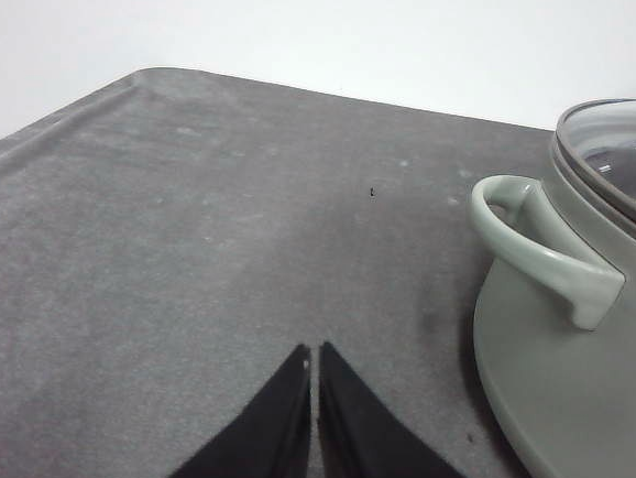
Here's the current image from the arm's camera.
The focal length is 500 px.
Comparing pixel (56,458) and pixel (103,258), the more distant object is pixel (103,258).
In this image, the depth of pixel (277,84) is roughly 726 millimetres.
Out of pixel (132,284) and pixel (74,186), closest to the camera is pixel (132,284).
Pixel (440,351) is at a depth of 306 millimetres.
The estimated distance from pixel (277,84) to pixel (440,351) is 530 millimetres.
Pixel (23,289) sits 307 millimetres from the camera.
